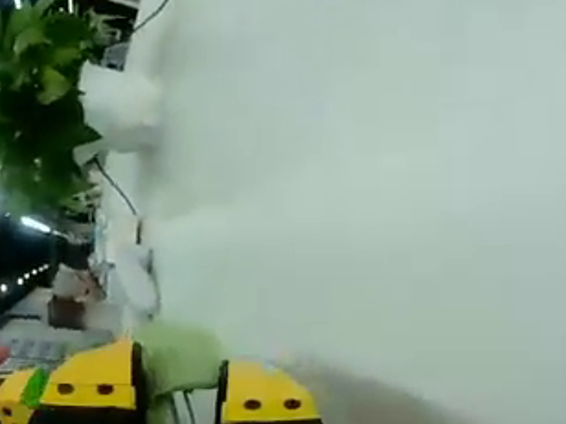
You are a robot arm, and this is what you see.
The depth at the surface at (388, 133) is 128 mm.
From the viewpoint, the surface at (399, 59) is farther than the surface at (116, 408) by approximately 50 mm.
Seen from the camera, of the surface at (201, 89) and the surface at (452, 158) the further one is the surface at (201, 89).
The z-distance from the camera to the surface at (335, 19) is 153 mm.
Taking depth into account, the surface at (452, 158) and the surface at (219, 37) are 263 mm apart.
Straight-line distance, the surface at (388, 133) to the surface at (116, 408): 114 mm.
